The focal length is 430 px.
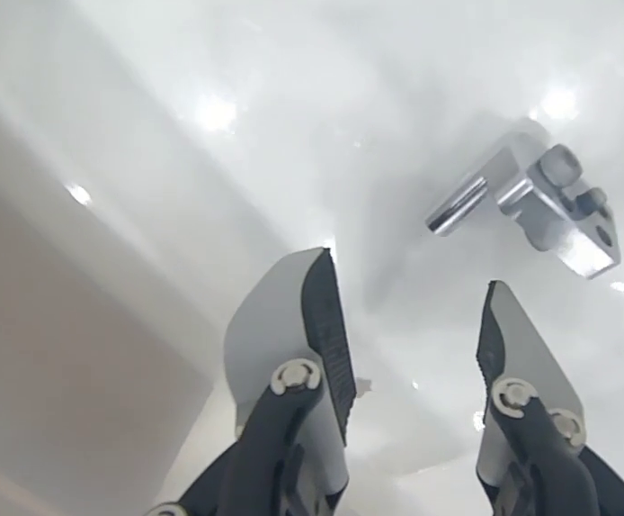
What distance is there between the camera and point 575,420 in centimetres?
7.7

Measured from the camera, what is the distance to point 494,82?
10.8 centimetres

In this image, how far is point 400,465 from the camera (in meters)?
0.191

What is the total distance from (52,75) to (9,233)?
4.7cm

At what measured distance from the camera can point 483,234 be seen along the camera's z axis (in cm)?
12.8

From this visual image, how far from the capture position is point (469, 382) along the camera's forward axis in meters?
0.157

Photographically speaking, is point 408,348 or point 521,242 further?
point 408,348

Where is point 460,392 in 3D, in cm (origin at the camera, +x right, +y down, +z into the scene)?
(5.9, 5.3, 16.1)

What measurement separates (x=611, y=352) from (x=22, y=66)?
0.207 meters

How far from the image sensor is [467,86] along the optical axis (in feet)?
0.363

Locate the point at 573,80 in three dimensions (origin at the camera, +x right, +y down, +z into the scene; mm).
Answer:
(66, -46, 103)

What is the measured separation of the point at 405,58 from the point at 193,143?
0.065 meters

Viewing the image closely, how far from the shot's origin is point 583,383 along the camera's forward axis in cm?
14.5

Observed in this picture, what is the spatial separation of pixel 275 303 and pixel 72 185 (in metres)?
0.083

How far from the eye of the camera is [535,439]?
72 millimetres

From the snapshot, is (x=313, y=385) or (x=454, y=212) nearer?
(x=313, y=385)

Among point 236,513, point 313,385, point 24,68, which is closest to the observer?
point 236,513
